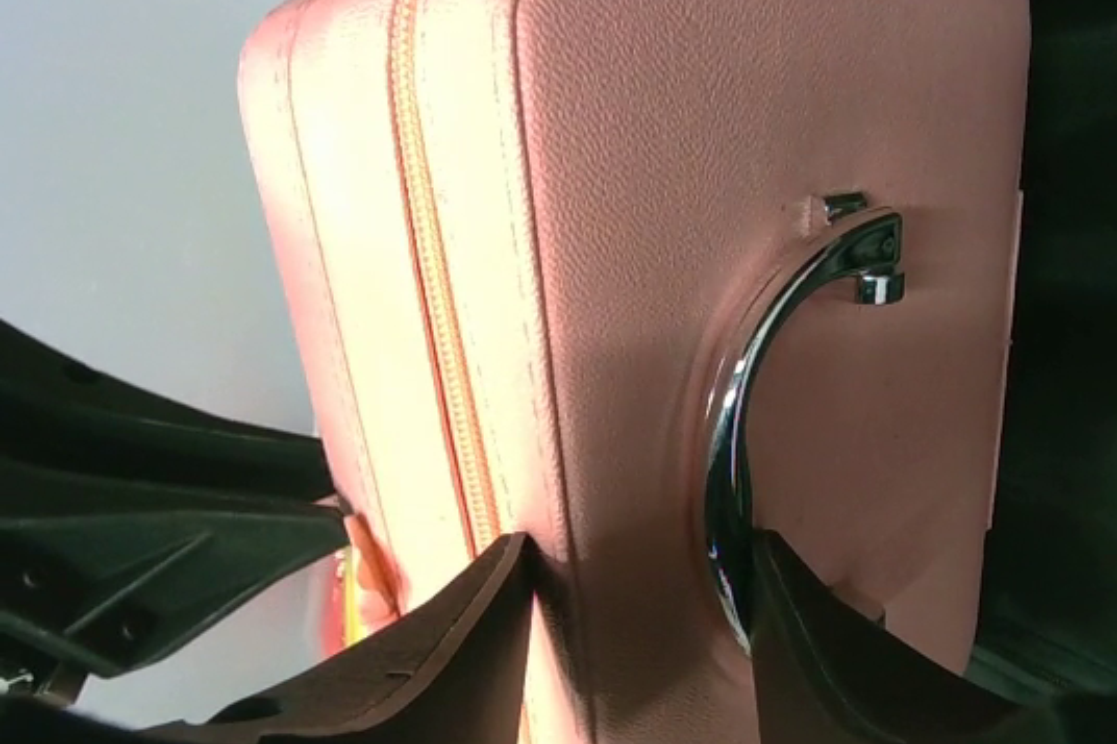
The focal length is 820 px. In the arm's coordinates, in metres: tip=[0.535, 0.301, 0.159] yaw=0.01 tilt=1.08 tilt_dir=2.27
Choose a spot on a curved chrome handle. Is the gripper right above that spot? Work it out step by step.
Curved chrome handle: at (734, 428)
Going straight down, the gripper lands at: (639, 550)
Offset right in the picture ≈ 0.019 m
Offset up in the picture ≈ 0.024 m
Picture right, in the arm's axes = (cos(yaw), sin(yaw)) = (cos(0.01), sin(0.01)) = (1.000, 0.010)
Picture up, in the arm's axes = (-sin(yaw), cos(yaw)) = (-0.010, 1.000)
Move = offset right × picture right + offset up × picture up = 0.019 × (1.000, 0.010) + 0.024 × (-0.010, 1.000) = (0.019, 0.024) m
Target = tip + move = (0.535, 0.301) + (0.019, 0.024) = (0.554, 0.325) m
Distance to move = √(0.019² + 0.024²) = 0.031 m
Lined up (within 0.02 m)? 0.031 ≥ 0.02, so no
